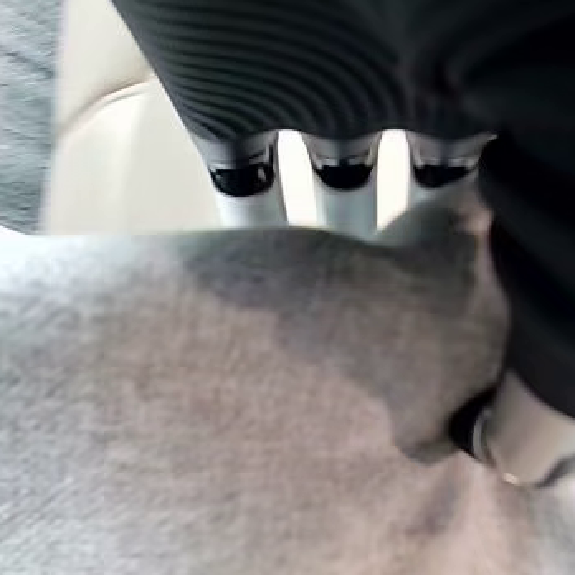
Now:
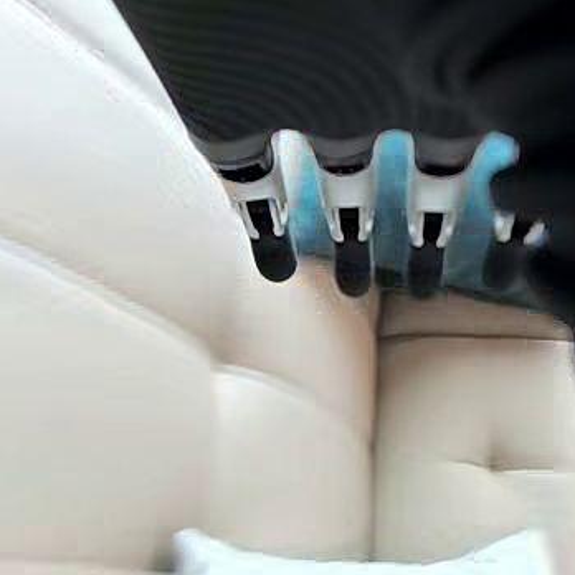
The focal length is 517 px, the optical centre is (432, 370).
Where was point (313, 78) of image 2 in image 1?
on the gripper
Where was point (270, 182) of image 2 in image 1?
on the gripper
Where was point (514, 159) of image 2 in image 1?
on the gripper
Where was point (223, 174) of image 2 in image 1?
on the gripper
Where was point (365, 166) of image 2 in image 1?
on the gripper
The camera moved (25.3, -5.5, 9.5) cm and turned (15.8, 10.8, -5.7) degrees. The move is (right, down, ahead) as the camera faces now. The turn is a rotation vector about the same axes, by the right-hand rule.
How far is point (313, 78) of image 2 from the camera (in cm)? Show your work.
In image 1: it moves with the camera, so can't triangulate
Depth by eye ≈ 7.3 cm
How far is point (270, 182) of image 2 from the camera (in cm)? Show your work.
In image 1: it moves with the camera, so can't triangulate
Depth by eye ≈ 13.2 cm
